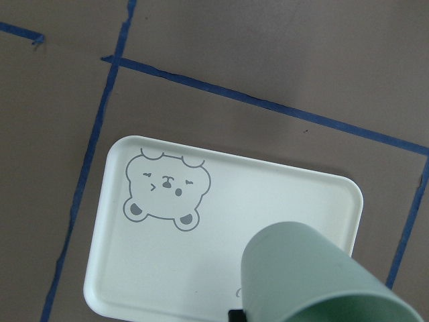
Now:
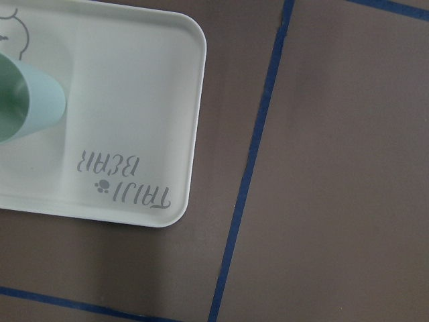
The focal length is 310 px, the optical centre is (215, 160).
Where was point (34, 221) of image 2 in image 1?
out of view
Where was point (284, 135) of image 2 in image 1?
[415, 275]
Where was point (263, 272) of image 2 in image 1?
out of view
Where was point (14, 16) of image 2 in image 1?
[201, 166]
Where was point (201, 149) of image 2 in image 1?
hidden
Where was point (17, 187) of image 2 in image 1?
[180, 308]
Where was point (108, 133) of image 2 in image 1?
hidden
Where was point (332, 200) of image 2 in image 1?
out of view
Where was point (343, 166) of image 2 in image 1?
out of view
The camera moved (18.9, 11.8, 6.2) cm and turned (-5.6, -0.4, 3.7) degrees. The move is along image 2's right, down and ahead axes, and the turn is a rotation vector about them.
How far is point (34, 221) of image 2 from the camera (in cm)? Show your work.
Match in image 1: out of view, so can't triangulate
Depth ≈ 34.9 cm
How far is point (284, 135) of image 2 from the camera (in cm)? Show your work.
Match in image 1: (415, 275)
Lens distortion: small
Corrected for the turn = (415, 275) rotated by (5.6, 0.4, -3.7) degrees = (418, 229)
Disparity in x = 418 − 284 = 134 px
Pixels from centre = 418 − 215 = 203 px
Depth = (focal length × move right − pixels from centre × move ahead) ÷ disparity = (310 × 18.9 − 203 × 6.2) ÷ 134 = (5859 − 1258.6) ÷ 134 = 4600.4 ÷ 134 = 34.3 cm
